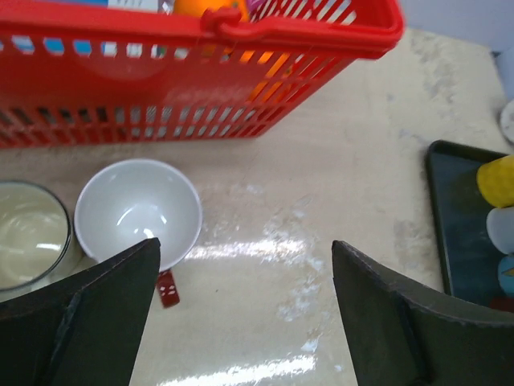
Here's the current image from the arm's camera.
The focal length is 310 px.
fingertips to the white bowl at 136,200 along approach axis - 6.0 inches.
